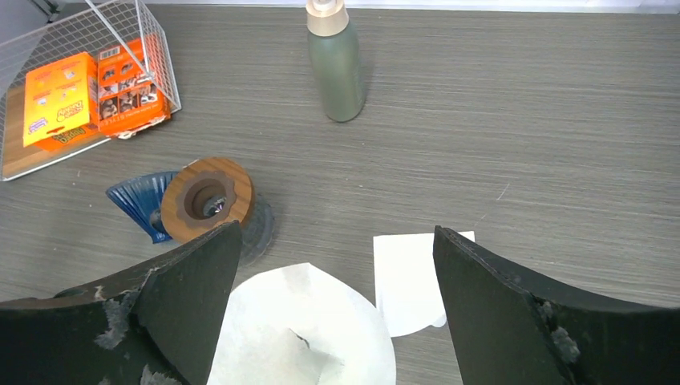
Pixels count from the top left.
* **lateral move to align with the green pump bottle:** 0.9 cm left
* **camera-to-green pump bottle distance:** 38.2 cm
* **estimated depth of the round wooden disc:** 36.9 cm
* **the round wooden disc lateral offset from jaws:** 13.4 cm left
